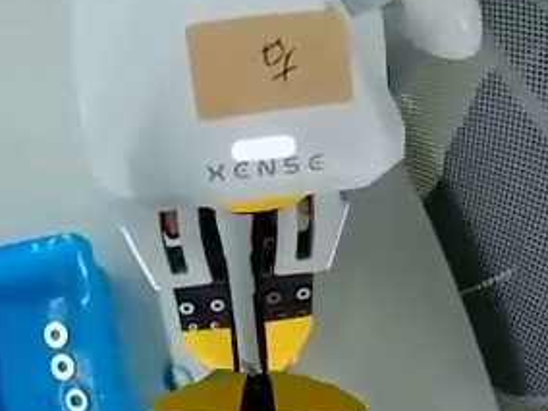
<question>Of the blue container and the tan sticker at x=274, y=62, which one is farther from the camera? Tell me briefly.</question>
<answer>The blue container is further away.</answer>
